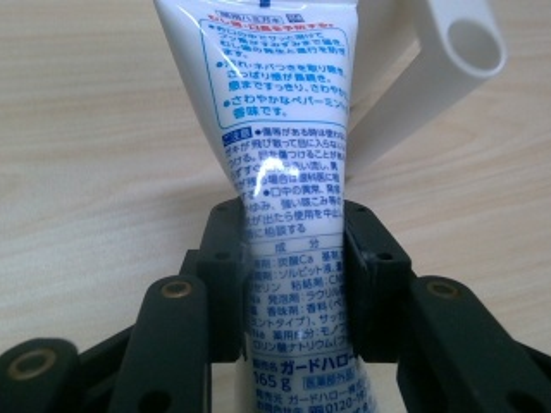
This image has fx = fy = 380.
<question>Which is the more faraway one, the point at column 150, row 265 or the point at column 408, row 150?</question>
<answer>point at column 408, row 150</answer>
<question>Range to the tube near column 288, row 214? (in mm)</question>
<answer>86</answer>
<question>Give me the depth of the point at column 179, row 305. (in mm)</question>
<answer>65</answer>
